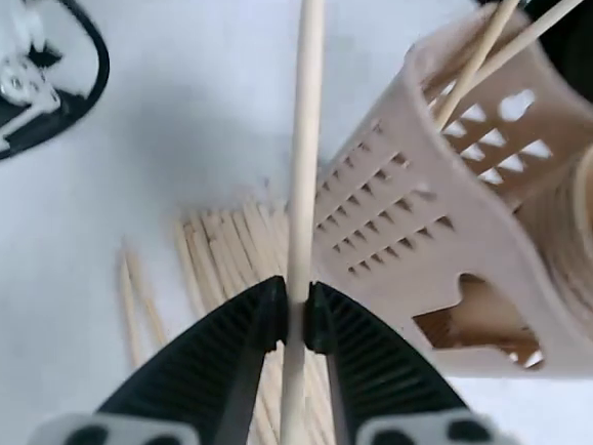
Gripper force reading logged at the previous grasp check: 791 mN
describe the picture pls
A black two-finger gripper holds a pale wooden stick over a light surface, with more sticks lying below and a pinkish perforated plastic holder on the right.

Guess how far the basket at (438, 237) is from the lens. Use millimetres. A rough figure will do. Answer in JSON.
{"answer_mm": 197}

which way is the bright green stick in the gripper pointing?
It's pale wood, not green; runs roughly vertically in the image.

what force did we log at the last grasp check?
The logged gripper force was 791 mN.

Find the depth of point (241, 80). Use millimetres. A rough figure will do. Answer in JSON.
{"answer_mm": 337}

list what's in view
Wooden sticks, perforated plastic holder, black gripper fingers, dark cable-like loop

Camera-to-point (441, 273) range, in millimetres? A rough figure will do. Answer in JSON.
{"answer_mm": 209}

